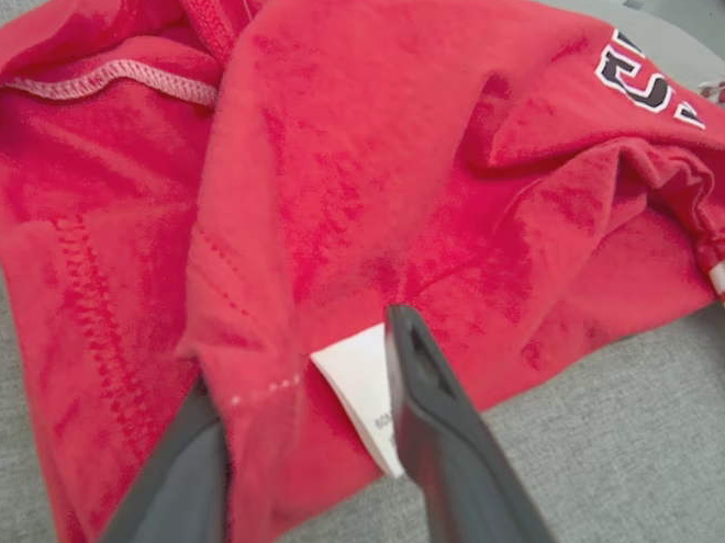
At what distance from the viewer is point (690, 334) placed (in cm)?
21.6

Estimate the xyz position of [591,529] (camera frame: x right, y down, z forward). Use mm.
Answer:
(64, 72, 151)

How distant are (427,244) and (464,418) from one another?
0.08 m

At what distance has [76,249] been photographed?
0.11 m

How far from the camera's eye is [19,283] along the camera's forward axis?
103 mm

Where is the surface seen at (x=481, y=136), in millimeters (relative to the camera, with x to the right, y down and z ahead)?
(35, -40, 165)

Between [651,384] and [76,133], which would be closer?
[76,133]

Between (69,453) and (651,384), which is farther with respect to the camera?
(651,384)

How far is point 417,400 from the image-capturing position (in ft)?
0.28

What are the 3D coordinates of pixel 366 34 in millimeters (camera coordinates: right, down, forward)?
(1, -70, 160)

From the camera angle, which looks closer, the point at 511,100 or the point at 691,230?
the point at 511,100

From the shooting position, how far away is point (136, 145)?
141 mm

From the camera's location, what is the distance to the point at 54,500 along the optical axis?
0.10 m

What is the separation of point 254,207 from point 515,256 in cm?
7.7

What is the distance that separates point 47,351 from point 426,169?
9.9 centimetres

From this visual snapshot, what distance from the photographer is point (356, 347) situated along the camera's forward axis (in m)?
0.12

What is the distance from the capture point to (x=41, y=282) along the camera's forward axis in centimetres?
10.4

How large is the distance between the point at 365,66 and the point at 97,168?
78mm

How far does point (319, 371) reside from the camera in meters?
0.12

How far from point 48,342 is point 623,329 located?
0.17 metres

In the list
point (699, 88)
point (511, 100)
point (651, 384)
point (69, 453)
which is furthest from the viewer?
point (699, 88)

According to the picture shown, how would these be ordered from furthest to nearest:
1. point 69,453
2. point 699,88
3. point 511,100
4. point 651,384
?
1. point 699,88
2. point 651,384
3. point 511,100
4. point 69,453

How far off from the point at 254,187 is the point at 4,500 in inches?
3.15
